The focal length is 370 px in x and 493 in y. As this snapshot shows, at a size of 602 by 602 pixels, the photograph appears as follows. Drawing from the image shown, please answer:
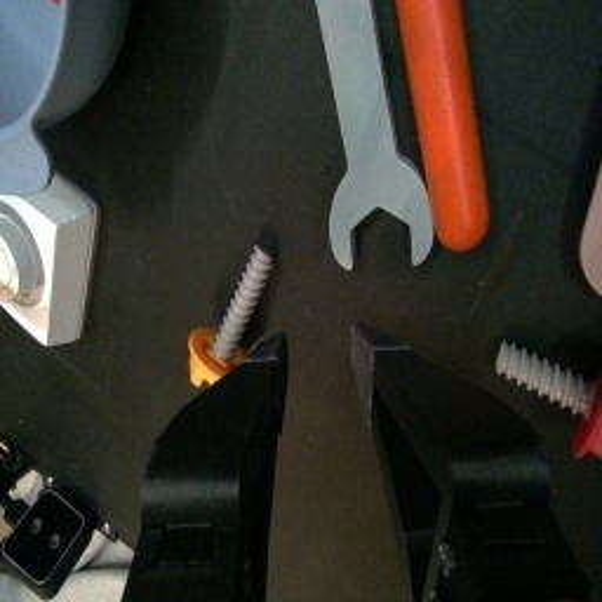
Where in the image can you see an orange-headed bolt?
[231, 330]

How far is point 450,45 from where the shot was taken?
120mm

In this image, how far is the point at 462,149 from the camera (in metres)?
0.13

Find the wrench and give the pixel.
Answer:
[370, 142]
